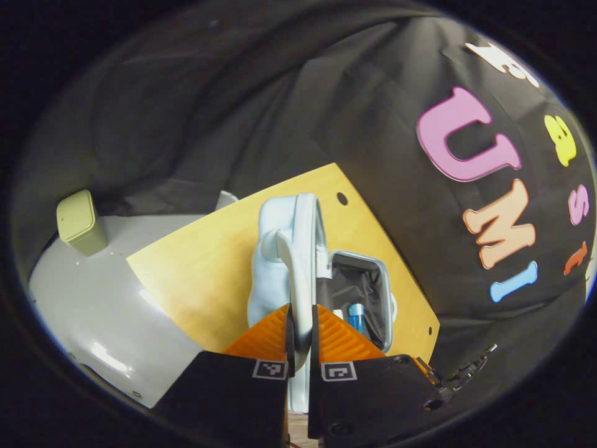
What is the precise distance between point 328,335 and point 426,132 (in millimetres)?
712

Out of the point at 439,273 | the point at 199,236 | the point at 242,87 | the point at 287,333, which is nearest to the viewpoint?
the point at 287,333

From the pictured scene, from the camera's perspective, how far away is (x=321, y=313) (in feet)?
0.39

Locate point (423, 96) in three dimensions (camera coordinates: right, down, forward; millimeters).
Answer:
(401, -485, 426)

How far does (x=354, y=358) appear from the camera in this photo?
0.228 ft

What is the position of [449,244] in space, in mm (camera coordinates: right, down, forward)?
(618, 93, 639)

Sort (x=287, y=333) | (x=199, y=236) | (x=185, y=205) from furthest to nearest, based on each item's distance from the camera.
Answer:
(x=185, y=205) → (x=199, y=236) → (x=287, y=333)

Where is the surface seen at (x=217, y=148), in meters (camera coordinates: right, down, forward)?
(-0.359, -0.377, 0.767)

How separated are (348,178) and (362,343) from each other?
829 millimetres

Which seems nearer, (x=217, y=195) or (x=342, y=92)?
(x=342, y=92)

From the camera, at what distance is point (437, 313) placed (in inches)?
32.86

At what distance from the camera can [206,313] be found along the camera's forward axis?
298 millimetres

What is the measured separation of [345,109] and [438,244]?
2.369 ft

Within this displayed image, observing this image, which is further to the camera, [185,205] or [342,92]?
[185,205]

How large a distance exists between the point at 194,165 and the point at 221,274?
0.67 metres

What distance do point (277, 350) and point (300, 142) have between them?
880mm

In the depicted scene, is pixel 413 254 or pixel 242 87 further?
pixel 413 254

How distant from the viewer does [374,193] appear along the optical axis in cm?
77.6

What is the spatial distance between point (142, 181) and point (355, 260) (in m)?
0.89

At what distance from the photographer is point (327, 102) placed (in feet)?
2.10

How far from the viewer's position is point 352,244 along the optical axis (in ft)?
2.21

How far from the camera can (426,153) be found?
0.54 m

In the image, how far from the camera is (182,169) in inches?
29.62
